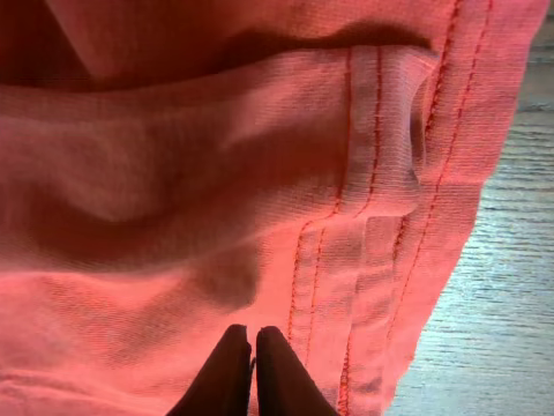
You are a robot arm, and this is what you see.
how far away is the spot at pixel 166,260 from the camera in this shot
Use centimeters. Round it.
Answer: 10
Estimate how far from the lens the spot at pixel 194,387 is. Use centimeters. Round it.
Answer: 6
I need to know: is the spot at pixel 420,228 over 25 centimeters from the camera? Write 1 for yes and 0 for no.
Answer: 0
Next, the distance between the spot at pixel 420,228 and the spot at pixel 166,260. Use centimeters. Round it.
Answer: 7
